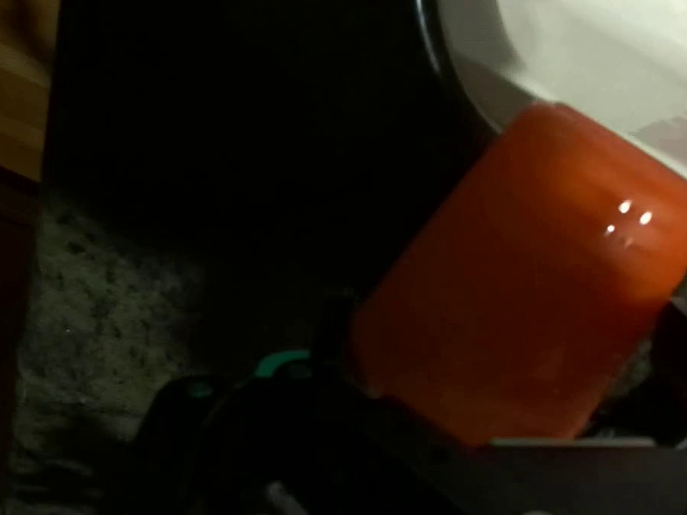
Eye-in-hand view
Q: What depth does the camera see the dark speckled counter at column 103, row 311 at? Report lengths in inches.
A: approx. 9.6 in
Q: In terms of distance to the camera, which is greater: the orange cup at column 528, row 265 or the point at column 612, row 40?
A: the point at column 612, row 40
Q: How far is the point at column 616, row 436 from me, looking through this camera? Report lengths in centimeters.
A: approx. 21.3 cm
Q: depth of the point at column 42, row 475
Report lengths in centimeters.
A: approx. 31.8 cm
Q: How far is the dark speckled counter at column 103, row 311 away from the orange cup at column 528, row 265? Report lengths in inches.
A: approx. 7.2 in
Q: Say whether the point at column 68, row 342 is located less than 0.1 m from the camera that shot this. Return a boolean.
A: false
